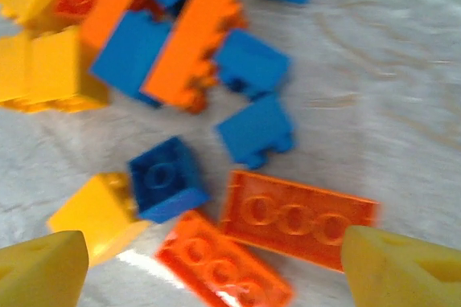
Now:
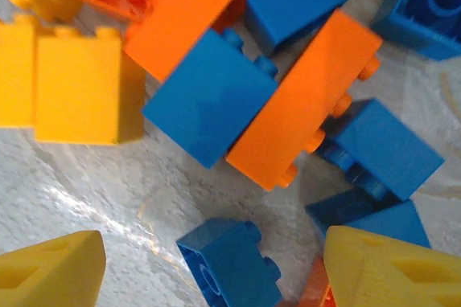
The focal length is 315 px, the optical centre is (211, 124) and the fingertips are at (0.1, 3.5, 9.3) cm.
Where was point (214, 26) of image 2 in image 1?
[131, 9]
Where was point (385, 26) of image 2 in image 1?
out of view
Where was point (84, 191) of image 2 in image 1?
[74, 151]
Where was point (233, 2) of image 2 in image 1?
out of view
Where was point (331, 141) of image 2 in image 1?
[217, 66]
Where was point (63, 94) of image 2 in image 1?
[44, 70]
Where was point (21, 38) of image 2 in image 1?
[20, 43]
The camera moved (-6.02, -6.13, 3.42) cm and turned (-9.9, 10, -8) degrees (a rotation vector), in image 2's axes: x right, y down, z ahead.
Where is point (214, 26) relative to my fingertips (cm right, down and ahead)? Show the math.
Match in image 1: (131, 9)
Lens distortion: small
Without the rotation = (131, 9) rotated by (9.9, -10, 8) degrees = (83, -83)
Disparity in x = 83 − 214 = -131 px
Pixels from centre = 83 − 211 = -128 px
Depth = (focal length × move right − pixels from centre × move ahead) / disparity = (315 × (-6.02) − (-128) × 3.42) / (-131) = (-1896.3 − (-437.76)) / (-131) = -1458.54 / (-131) = 11.1 cm
Right of the camera = (x − centre x) × depth / focal length = (214 − 211) × 11.1 / 315 = 0.1 cm
Down from the camera = (y − centre y) × depth / focal length = (26 − 124) × 11.1 / 315 = -3.5 cm
From the fingertips = (right, down, depth) − fingertips = (0.1, -3.5, 11.1) − (0.1, 3.5, 9.3) = (0.0, -7.0, 1.8) cm
Would closing now pinch that exact spot? no
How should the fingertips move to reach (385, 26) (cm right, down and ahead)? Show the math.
Match in image 1: out of view, so can't triangulate
Depth ≈ 12.0 cm
Right of the camera = (x − centre x) × depth / focal length = (385 − 211) × 12.0 / 315 = 6.6 cm
Down from the camera = (y − centre y) × depth / focal length = (26 − 124) × 12.0 / 315 = -3.7 cm
From the fingertips = (right, down, depth) − fingertips = (6.6, -3.7, 12.0) − (0.1, 3.5, 9.3) = (6.5, -7.2, 2.7) cm
Would closing now pinch that exact spot? no
